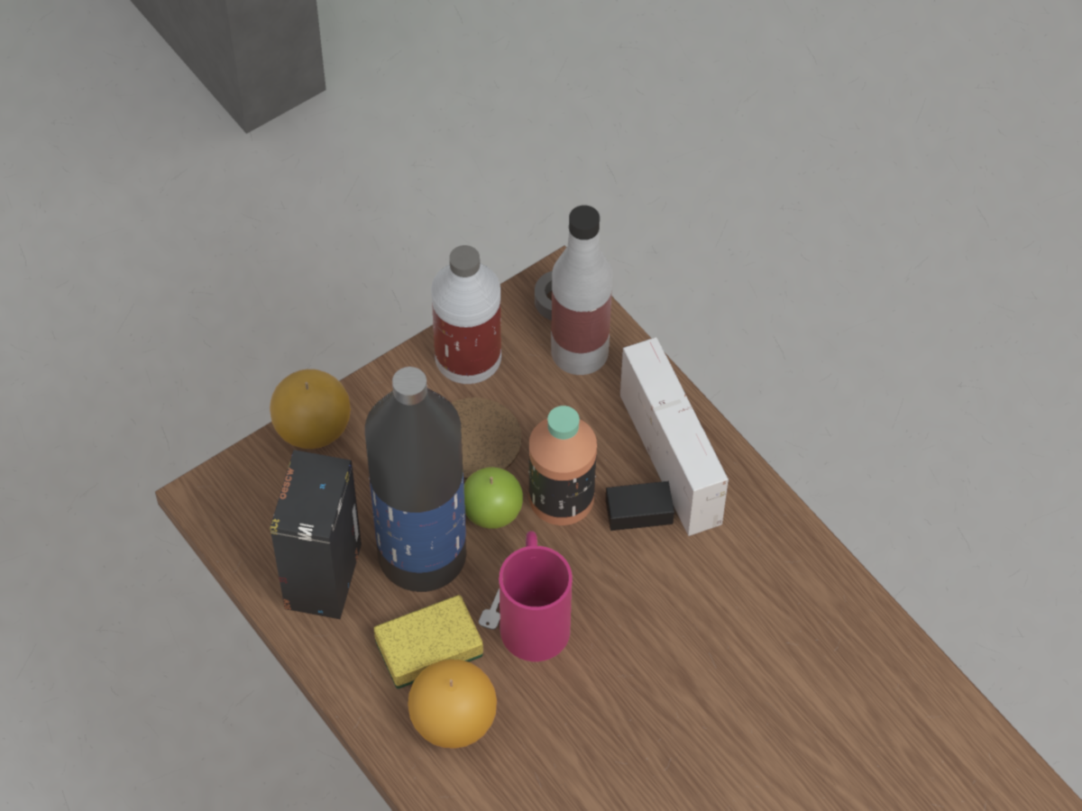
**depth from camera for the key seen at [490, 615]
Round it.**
About 2.3m.

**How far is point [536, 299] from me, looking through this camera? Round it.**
About 2.5m.

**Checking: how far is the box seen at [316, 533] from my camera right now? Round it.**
About 2.2m.

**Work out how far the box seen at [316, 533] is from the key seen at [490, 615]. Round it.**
About 0.2m.

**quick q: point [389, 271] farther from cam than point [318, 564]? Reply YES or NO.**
YES.

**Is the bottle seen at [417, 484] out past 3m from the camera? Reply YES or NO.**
NO.

